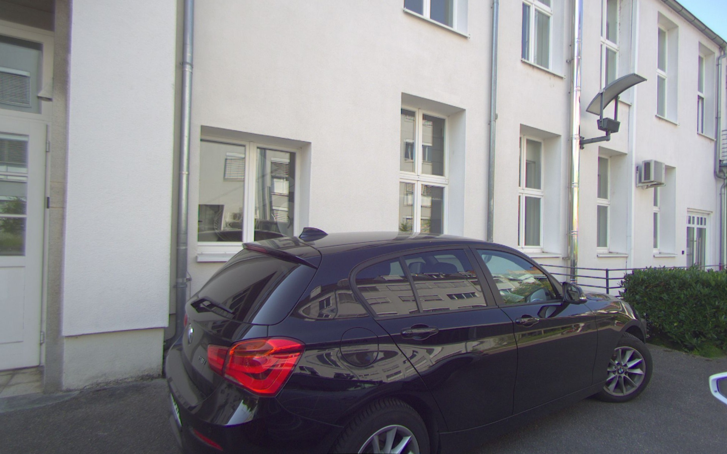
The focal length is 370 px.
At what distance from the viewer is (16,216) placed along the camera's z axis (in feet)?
11.7

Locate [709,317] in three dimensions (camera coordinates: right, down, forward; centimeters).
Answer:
(443, 109, 481)

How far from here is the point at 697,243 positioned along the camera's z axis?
1236 centimetres

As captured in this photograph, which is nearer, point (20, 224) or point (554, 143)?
point (20, 224)

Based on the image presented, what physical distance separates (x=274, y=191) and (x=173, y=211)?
494cm

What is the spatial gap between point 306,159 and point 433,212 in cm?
357

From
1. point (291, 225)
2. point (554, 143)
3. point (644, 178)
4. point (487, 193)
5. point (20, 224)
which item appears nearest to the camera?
point (20, 224)

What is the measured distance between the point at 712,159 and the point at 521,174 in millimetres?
9237

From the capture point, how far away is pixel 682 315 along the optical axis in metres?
4.92

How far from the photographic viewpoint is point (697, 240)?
1241cm

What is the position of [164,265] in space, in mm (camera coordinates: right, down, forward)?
(-2167, 372, 4014)

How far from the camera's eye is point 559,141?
7826 mm

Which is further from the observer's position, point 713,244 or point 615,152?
point 713,244

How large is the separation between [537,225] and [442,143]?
3.05 metres

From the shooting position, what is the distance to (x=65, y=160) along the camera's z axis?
3.10m

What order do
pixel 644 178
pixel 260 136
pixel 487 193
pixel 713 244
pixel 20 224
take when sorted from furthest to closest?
1. pixel 713 244
2. pixel 644 178
3. pixel 487 193
4. pixel 260 136
5. pixel 20 224

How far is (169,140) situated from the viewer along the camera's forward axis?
157 inches

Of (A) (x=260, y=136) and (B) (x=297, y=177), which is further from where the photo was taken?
(B) (x=297, y=177)

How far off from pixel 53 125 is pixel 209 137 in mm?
1660

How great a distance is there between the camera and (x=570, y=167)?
7.58 metres

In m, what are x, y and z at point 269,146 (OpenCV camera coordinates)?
(-1.30, -1.07, 5.01)

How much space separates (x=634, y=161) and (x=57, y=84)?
11377mm

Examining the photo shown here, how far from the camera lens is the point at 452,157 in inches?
257
